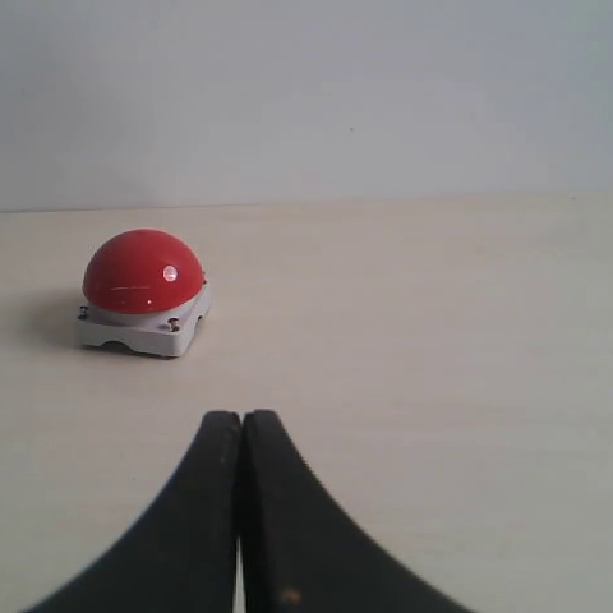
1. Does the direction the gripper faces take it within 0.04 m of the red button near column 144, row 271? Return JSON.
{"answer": false}
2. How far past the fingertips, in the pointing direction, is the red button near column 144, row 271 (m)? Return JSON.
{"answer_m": 0.319}
